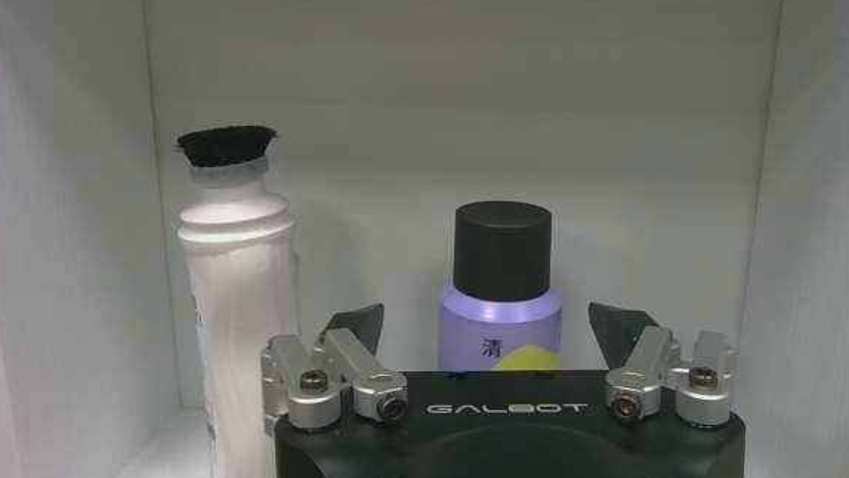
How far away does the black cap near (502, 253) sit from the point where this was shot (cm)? Roughly 18.9 cm.
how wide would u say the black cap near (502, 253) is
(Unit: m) Roughly 0.032 m.
